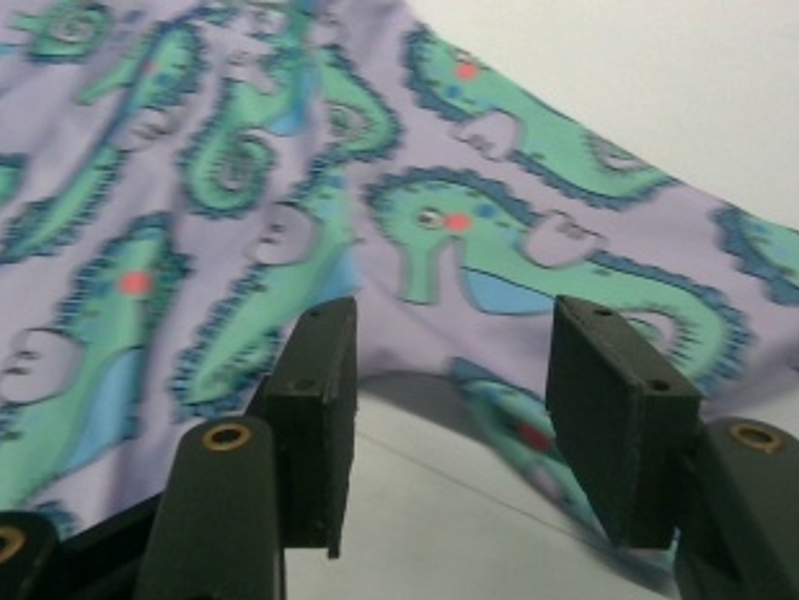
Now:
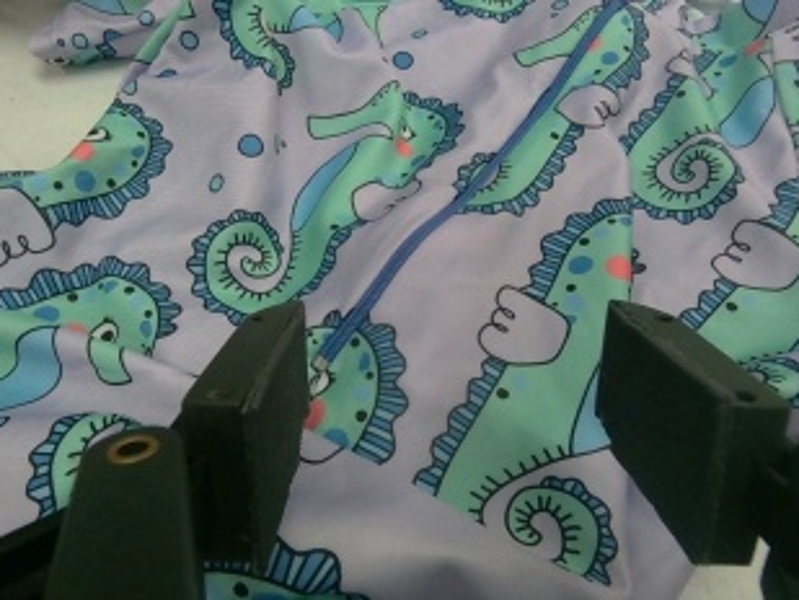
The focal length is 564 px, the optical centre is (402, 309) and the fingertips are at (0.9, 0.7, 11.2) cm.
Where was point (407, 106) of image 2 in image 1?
out of view
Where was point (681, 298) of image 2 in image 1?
[213, 293]
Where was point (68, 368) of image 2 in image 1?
out of view
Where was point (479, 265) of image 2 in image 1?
out of view
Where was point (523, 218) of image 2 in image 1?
[56, 257]
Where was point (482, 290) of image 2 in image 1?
out of view
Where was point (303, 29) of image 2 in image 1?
out of view
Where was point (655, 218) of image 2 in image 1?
[214, 220]
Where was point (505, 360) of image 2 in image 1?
[19, 403]
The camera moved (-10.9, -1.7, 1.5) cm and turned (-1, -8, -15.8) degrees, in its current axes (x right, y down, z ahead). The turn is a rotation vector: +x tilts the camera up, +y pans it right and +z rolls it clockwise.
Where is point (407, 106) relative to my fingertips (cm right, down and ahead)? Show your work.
Match in image 1: out of view, so can't triangulate
Estimated depth: about 21.5 cm
Right of the camera = (x - centre x) * depth / focal length = (407 - 402) * 21.5 / 564 = 0.2 cm
Down from the camera = (y - centre y) * depth / focal length = (106 - 309) * 21.5 / 564 = -7.7 cm
Offset = (right, down, depth) - fingertips = (0.2, -7.7, 21.5) - (0.9, 0.7, 11.2) = (-0.7, -8.4, 10.3) cm
If I closed now, would that point be between the fingertips? no
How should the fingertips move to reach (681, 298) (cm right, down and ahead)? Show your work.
Match in image 1: (213, 293)
Lens distortion: small
Corrected for the turn = (213, 293) rotated by (1, 8, 15.8) degrees = (308, 245)
Disparity in x = 308 - 681 = -373 px
Pixels from centre = 308 - 402 = -94 px
Depth = (focal length * move right - pixels from centre * move ahead) / disparity = (564 * (-10.9) - (-94) * 1.5) / (-373) = (-6147.6 - (-141)) / (-373) = -6006.6 / (-373) = 16.1 cm
Right of the camera = (x - centre x) * depth / focal length = (681 - 402) * 16.1 / 564 = 8.0 cm
Down from the camera = (y - centre y) * depth / focal length = (298 - 309) * 16.1 / 564 = -0.3 cm
Offset = (right, down, depth) - fingertips = (8.0, -0.3, 16.1) - (0.9, 0.7, 11.2) = (7.1, -1.0, 4.9) cm
If I closed now, would that point be between the fingertips? no
